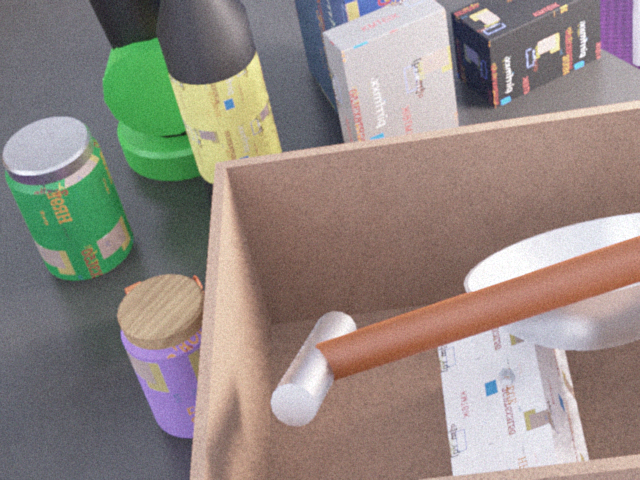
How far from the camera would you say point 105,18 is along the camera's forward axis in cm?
102.6

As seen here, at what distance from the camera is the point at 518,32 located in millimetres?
1070

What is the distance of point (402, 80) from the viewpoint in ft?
3.047

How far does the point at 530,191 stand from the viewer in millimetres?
859

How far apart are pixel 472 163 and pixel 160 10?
0.946 feet

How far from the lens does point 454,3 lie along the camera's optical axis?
1254mm

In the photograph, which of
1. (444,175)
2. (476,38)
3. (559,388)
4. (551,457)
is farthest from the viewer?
(476,38)

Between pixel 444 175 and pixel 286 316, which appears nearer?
pixel 444 175

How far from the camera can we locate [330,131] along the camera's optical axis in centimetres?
113.0

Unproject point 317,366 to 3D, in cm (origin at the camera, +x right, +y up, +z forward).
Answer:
(-0.1, -7.4, 69.1)

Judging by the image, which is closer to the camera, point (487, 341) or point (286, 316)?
point (487, 341)

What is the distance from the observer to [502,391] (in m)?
0.756

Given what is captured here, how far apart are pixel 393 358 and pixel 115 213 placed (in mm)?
398

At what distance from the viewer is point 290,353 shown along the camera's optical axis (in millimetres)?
926

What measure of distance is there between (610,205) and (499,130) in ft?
0.374

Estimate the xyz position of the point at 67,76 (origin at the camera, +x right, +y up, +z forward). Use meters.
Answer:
(-0.275, 0.178, 1.282)

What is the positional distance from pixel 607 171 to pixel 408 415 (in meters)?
0.228

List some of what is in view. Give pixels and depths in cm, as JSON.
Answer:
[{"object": "jar", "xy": [67, 198], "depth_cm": 96.7}, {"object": "box", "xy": [522, 44], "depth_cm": 108.1}]
